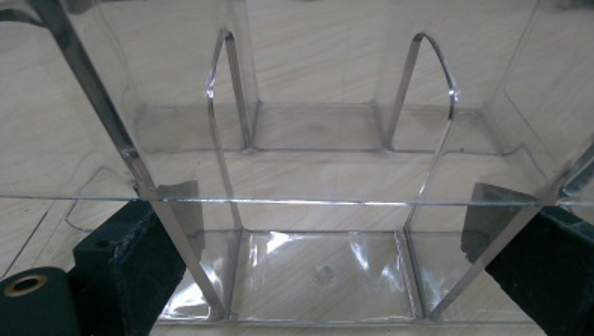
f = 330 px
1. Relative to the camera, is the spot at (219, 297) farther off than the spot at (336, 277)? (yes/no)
No
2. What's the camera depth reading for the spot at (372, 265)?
Roughly 14.2 cm
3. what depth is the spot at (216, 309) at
Roughly 12.2 cm
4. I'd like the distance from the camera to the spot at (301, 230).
Roughly 15.9 cm
